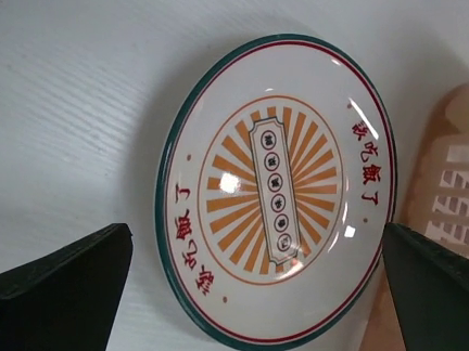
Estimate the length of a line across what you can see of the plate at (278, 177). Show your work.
Physical span ~ 19.2 cm
Opposite edges: (227, 344), (321, 41)
Span in the image = sqrt((321 - 227)**2 + (344 - 41)**2) = 317 px
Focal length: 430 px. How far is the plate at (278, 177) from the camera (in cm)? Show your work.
Distance from the camera = focal length * physical span / span in the image = 430 * 19.2 / 317 = 26.0 cm
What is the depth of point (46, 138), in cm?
19.3
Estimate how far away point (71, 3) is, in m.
0.19
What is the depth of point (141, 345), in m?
0.23
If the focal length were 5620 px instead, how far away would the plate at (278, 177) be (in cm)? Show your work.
Distance from the camera = focal length * physical span / span in the image = 5620 * 19.2 / 317 = 340.4 cm
